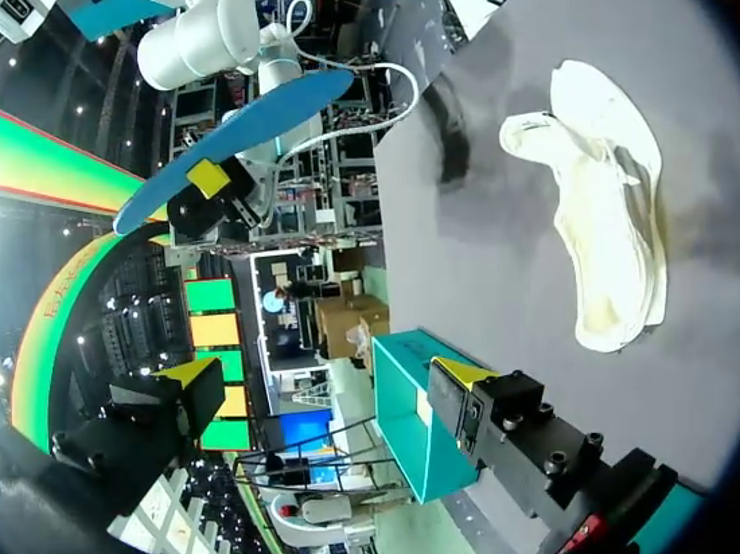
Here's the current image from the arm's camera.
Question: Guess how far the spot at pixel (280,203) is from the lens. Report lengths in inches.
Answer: about 91.6in

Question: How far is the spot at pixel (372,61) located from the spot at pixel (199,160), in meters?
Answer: about 3.010m

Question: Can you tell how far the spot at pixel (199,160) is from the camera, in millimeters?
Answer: about 178mm

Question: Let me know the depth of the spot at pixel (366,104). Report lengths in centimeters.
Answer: about 238.8cm

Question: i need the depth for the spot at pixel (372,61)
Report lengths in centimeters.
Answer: about 231.3cm

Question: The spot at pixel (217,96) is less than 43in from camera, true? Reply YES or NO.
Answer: NO

